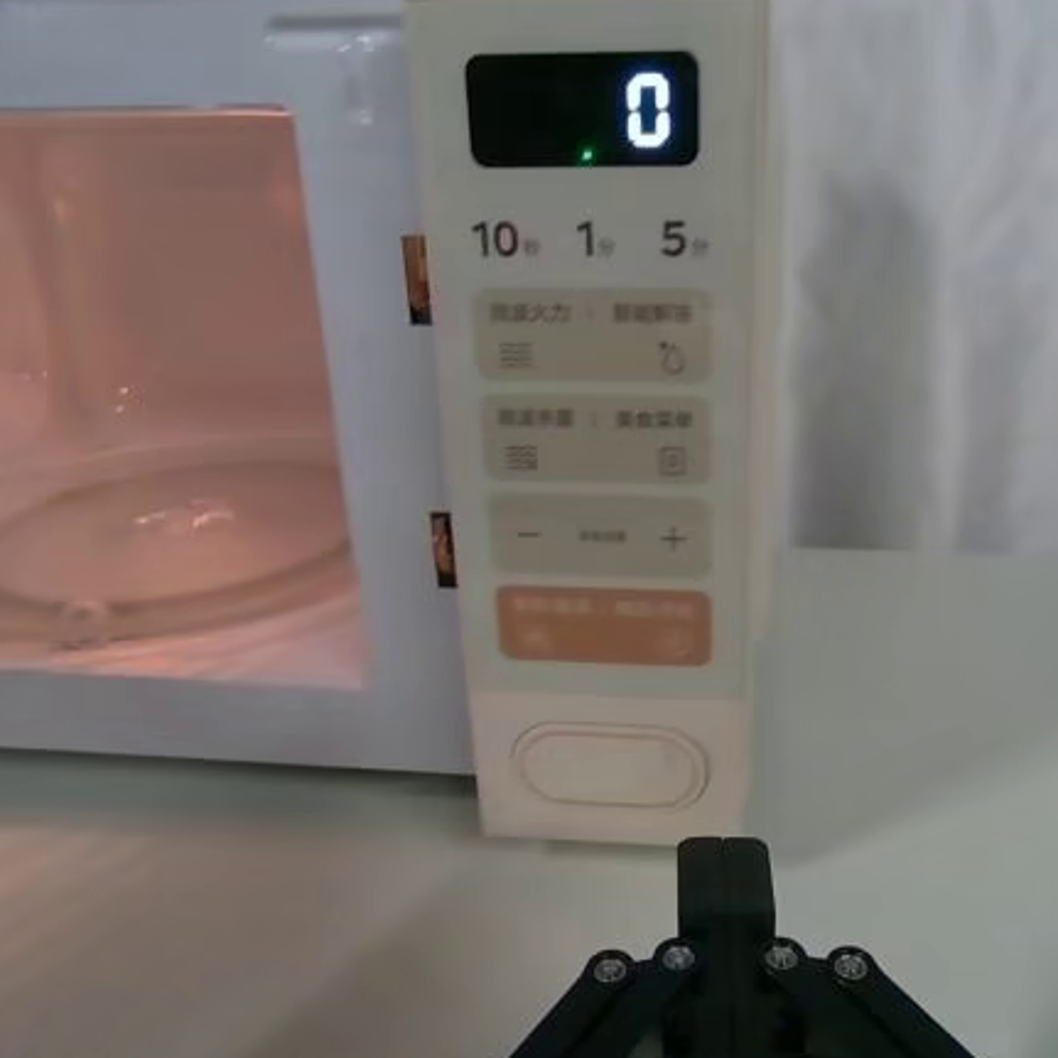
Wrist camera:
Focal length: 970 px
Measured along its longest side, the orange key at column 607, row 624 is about 5.9cm.
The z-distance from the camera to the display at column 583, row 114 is 21.7cm.
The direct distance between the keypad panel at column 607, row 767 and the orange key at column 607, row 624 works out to 4.7cm.
